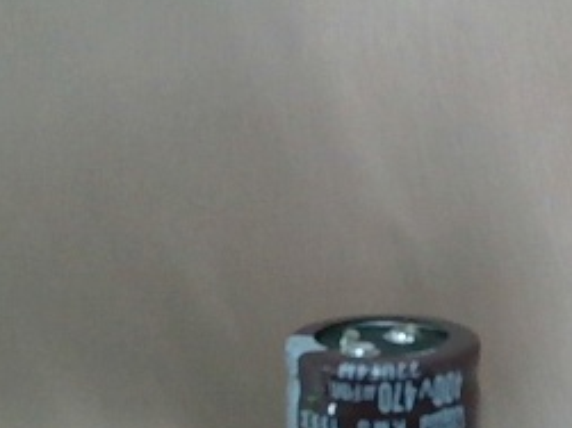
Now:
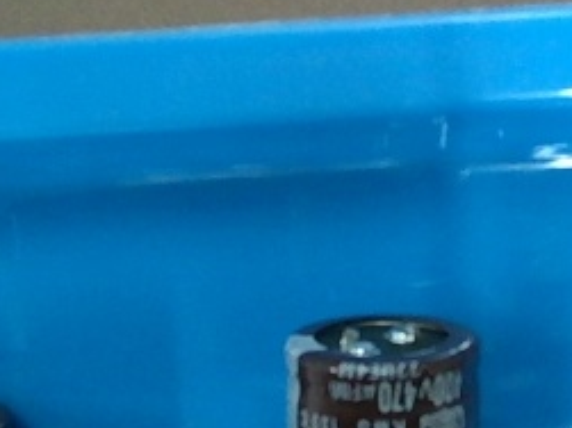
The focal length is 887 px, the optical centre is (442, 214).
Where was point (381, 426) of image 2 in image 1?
moved
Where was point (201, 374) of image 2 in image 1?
out of view
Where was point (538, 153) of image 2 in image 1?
out of view
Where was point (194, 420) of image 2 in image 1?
out of view
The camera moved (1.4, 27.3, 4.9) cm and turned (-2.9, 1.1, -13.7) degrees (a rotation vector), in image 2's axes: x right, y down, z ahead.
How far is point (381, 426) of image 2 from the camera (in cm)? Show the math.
Same point in image 1: it moved, so can't triangulate
Depth by eye ≈ 12.5 cm
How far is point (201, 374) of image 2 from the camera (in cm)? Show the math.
Same point in image 1: out of view, so can't triangulate
Depth by eye ≈ 16.2 cm
